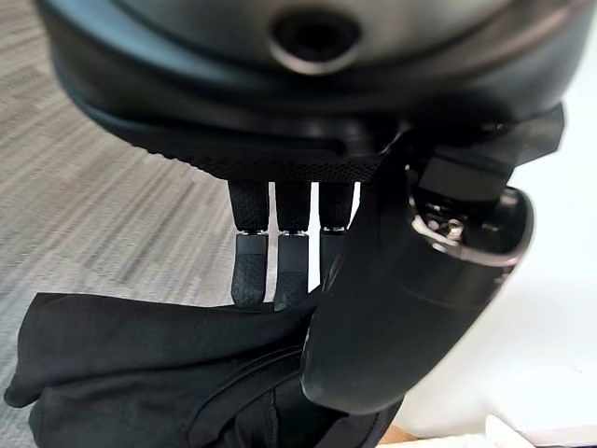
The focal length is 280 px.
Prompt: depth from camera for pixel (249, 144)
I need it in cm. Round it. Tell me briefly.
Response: Around 6 centimeters.

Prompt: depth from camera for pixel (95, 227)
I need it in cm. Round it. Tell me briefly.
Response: Around 57 centimeters.

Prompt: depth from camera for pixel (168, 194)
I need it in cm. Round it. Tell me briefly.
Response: Around 71 centimeters.

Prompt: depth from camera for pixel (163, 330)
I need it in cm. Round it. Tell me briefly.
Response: Around 14 centimeters.

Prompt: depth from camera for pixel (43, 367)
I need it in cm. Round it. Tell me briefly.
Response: Around 14 centimeters.

